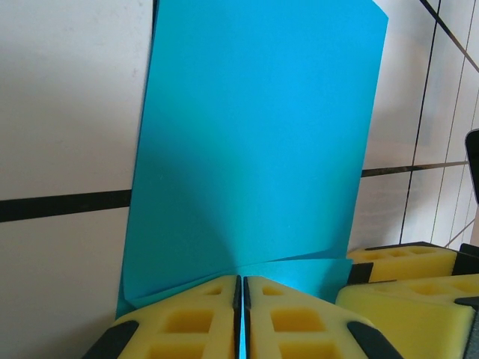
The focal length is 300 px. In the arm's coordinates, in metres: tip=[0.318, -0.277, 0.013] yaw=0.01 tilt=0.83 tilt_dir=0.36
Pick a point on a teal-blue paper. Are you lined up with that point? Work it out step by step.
Teal-blue paper: at (262, 87)
Where the gripper would land if lowered straight down: (233, 284)
Offset right in the picture ≈ 0.011 m
Offset up in the picture ≈ 0.062 m
Picture right, in the arm's axes = (cos(yaw), sin(yaw)) = (cos(0.01), sin(0.01)) = (1.000, 0.010)
Picture up, in the arm's axes = (-sin(yaw), cos(yaw)) = (-0.010, 1.000)
Move = offset right × picture right + offset up × picture up = 0.011 × (1.000, 0.010) + 0.062 × (-0.010, 1.000) = (0.010, 0.062) m
New position = tip + move = (0.318, -0.277) + (0.010, 0.062) = (0.328, -0.215) m
Length of the move = √(0.010² + 0.062²) = 0.063 m
Lined up (within 0.02 m)? 0.063 ≥ 0.02, so no
